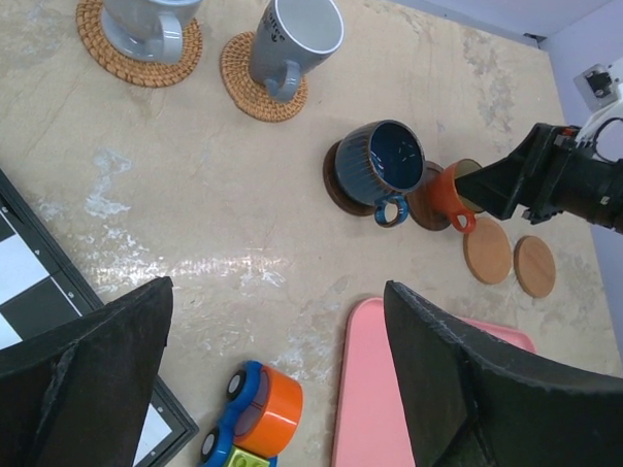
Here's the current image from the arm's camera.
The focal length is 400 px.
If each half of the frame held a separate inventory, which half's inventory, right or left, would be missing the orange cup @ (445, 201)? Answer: Left
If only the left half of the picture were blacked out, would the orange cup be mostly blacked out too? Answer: No
